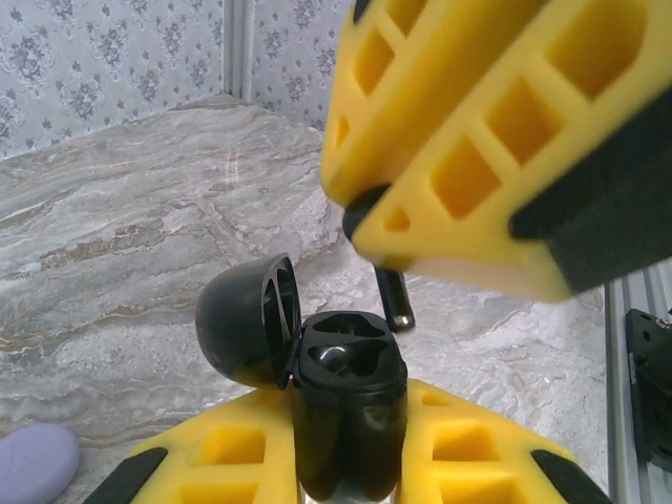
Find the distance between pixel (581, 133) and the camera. Pixel (581, 133) lies at roughly 48 millimeters from the camera.
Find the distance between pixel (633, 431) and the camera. Pixel (633, 431) lies at roughly 356 millimeters from the camera.
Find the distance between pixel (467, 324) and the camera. Pixel (467, 324) lies at roughly 419 millimeters from the camera.
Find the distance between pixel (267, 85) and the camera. Pixel (267, 85) lies at roughly 818 millimeters from the camera.
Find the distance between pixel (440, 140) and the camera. Pixel (440, 140) lies at roughly 65 millimeters from the camera.
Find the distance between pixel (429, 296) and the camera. Pixel (429, 296) lies at roughly 442 millimeters from the camera.
